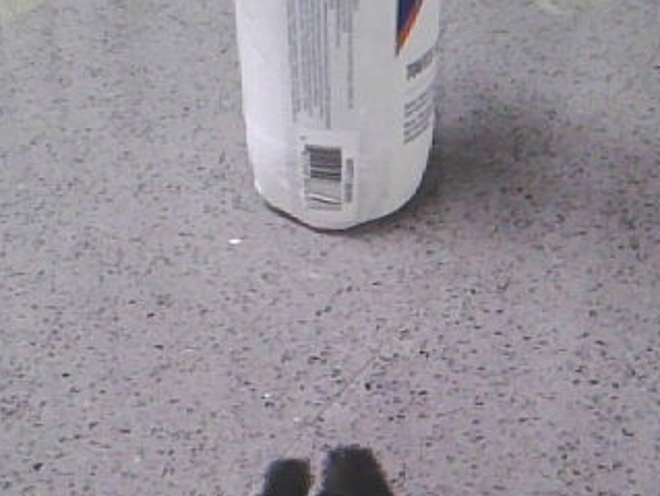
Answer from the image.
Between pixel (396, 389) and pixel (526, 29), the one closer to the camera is pixel (396, 389).
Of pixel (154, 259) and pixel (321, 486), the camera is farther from pixel (154, 259).
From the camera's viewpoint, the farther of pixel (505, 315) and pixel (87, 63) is pixel (87, 63).
